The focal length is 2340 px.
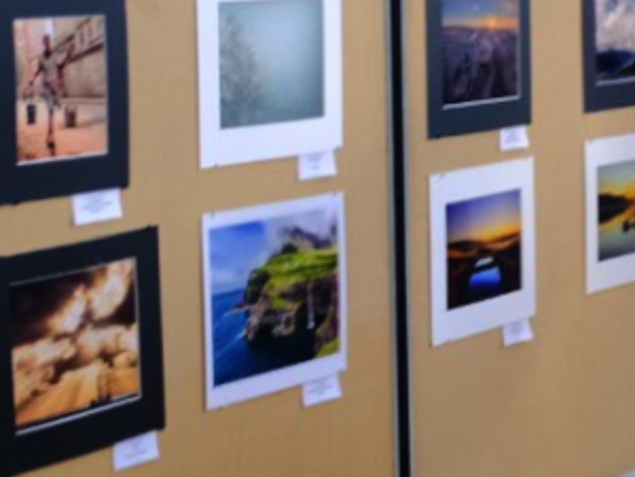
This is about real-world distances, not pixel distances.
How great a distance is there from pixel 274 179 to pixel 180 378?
0.37m

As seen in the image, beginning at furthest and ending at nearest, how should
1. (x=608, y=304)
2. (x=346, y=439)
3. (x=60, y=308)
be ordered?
(x=608, y=304), (x=346, y=439), (x=60, y=308)

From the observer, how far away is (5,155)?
3133mm

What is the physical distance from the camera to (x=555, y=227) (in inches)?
178

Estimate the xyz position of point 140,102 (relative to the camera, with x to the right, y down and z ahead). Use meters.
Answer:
(-0.25, -0.19, 3.39)

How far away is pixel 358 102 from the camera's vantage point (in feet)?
12.8

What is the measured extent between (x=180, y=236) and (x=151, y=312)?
130 millimetres

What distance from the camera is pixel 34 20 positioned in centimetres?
317

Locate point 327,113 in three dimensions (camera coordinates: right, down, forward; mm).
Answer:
(16, -203, 3820)

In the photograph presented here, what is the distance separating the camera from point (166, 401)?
350 cm

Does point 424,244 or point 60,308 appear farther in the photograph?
point 424,244

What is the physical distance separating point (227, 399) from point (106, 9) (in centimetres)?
67

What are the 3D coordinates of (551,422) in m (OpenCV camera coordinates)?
(0.45, 0.36, 4.55)

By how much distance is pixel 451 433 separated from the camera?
4.24 meters

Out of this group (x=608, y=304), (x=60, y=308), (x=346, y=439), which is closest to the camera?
(x=60, y=308)

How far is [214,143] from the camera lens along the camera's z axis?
3.53 m

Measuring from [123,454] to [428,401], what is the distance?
89 centimetres

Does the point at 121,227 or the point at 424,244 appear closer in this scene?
the point at 121,227

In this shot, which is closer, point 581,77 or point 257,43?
point 257,43

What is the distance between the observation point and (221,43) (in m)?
3.53

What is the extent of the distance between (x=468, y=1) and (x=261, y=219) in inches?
29.4

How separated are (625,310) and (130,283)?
1.67 metres

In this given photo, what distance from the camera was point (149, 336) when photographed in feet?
11.3
